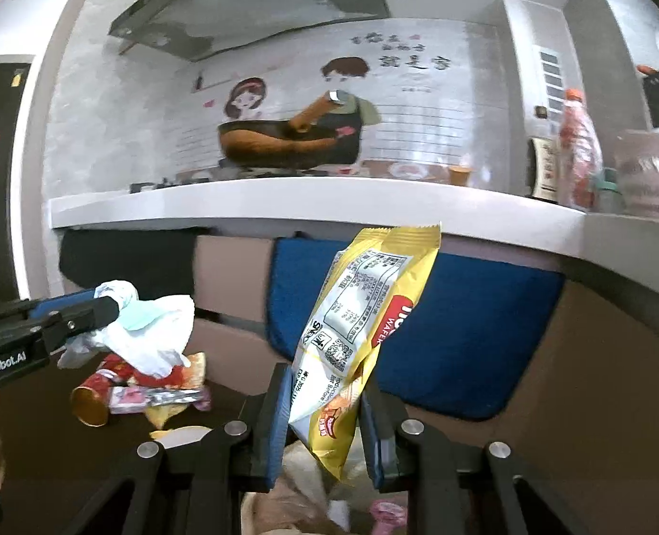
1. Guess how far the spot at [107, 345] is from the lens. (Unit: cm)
13.8
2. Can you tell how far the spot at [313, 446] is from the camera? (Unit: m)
0.096
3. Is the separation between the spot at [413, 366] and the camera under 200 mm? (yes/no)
No
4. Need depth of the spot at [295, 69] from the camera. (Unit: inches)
35.4
